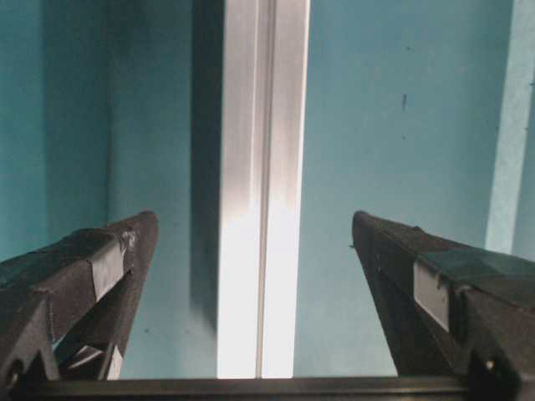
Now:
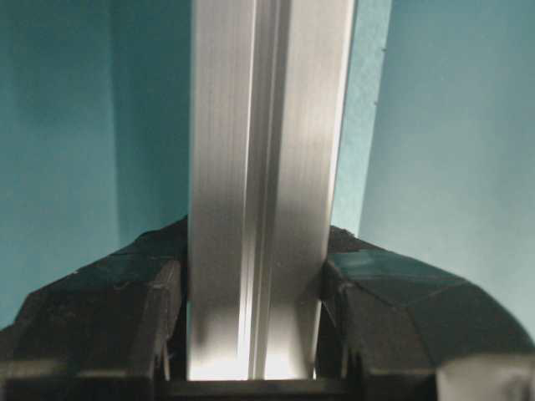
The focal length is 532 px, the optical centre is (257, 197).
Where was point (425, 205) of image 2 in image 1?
out of view
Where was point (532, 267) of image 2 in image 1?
out of view
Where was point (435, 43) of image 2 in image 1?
out of view
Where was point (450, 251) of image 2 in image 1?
out of view
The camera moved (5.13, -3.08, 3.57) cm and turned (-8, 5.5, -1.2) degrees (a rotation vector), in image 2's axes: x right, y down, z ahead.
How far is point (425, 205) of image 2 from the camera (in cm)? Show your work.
In image 1: out of view, so can't triangulate
Depth by eye ≈ 20.1 cm
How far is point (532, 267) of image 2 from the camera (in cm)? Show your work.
In image 1: out of view, so can't triangulate
Depth by eye ≈ 20.7 cm
